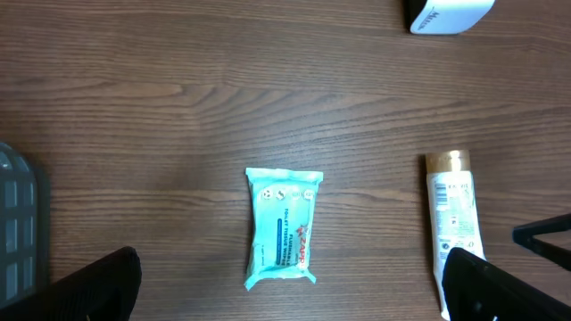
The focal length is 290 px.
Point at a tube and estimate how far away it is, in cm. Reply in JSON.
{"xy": [449, 174], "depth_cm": 33.0}
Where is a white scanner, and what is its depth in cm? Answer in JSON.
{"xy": [441, 17], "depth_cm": 35.6}
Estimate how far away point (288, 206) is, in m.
0.319
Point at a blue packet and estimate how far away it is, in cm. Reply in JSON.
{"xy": [282, 187], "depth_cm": 31.9}
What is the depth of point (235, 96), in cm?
34.5
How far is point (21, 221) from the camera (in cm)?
24.2
